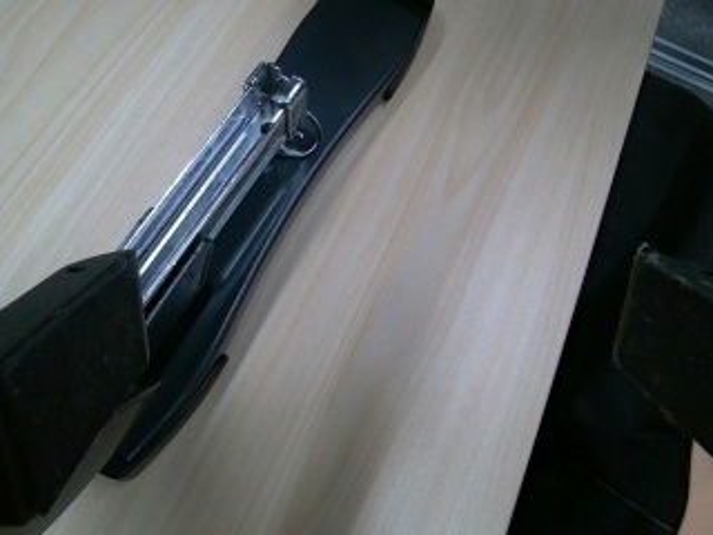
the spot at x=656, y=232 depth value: 251 mm.
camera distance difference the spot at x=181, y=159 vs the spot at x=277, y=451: 32 mm.
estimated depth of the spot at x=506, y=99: 227 mm.
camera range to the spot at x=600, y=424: 217 mm.
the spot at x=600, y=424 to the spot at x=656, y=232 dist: 105 mm.
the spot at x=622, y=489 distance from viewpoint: 192 mm.
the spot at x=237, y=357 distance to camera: 176 mm.
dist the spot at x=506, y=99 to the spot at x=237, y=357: 167 mm.
